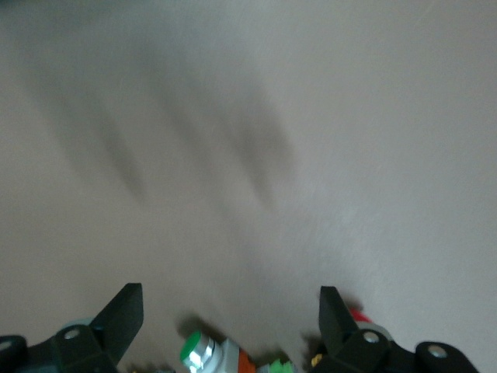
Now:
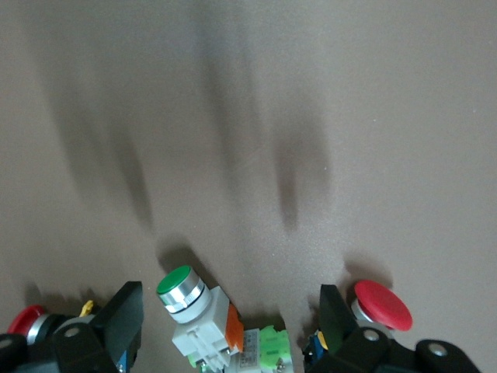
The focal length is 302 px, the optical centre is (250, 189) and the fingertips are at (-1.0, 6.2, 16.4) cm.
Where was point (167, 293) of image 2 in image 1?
[187, 357]
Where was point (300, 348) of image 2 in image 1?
[307, 372]
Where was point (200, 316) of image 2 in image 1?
[215, 371]
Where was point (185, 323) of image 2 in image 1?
out of view
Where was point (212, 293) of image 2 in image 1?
[222, 347]
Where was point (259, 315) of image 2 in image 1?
[266, 354]
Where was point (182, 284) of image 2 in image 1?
[196, 347]
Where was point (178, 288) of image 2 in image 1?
[194, 351]
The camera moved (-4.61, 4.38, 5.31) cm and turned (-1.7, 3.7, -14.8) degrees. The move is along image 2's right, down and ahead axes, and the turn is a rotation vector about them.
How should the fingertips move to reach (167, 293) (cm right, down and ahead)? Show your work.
Same point in image 1: (187, 357)
Lens distortion: small
Corrected for the turn = (187, 357) rotated by (1.7, -3.7, 14.8) degrees = (127, 325)
Parallax in x = 127 − 167 = -40 px
Pixels from centre = 127 − 250 = -123 px
Depth = (focal length × move right − pixels from centre × move ahead) / parallax = (302 × (-4.61) − (-123) × 5.31) / (-40) = (-1392.22 − (-653.13)) / (-40) = -739.09 / (-40) = 18.5 cm
Right of the camera = (x − centre x) × depth / focal length = (167 − 250) × 18.5 / 302 = -5.1 cm
Down from the camera = (y − centre y) × depth / focal length = (293 − 189) × 18.5 / 302 = 6.4 cm
From the fingertips = (right, down, depth) − fingertips = (-5.1, 6.4, 18.5) − (-1.0, 6.2, 16.4) = (-4.1, 0.2, 2.1) cm
Is that point where the fingertips would close? no
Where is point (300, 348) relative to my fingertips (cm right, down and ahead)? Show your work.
Same point in image 1: (307, 372)
Lens distortion: small
Corrected for the turn = (307, 372) rotated by (1.7, -3.7, 14.8) degrees = (240, 365)
Parallax in x = 240 − 300 = -60 px
Pixels from centre = 240 − 250 = -10 px
Depth = (focal length × move right − pixels from centre × move ahead) / parallax = (302 × (-4.61) − (-10) × 5.31) / (-60) = (-1392.22 − (-53.1)) / (-60) = -1339.12 / (-60) = 22.3 cm
Right of the camera = (x − centre x) × depth / focal length = (300 − 250) × 22.3 / 302 = 3.7 cm
Down from the camera = (y − centre y) × depth / focal length = (348 − 189) × 22.3 / 302 = 11.7 cm
From the fingertips = (right, down, depth) − fingertips = (3.7, 11.7, 22.3) − (-1.0, 6.2, 16.4) = (4.7, 5.5, 5.9) cm
Is that point where the fingertips would close? no
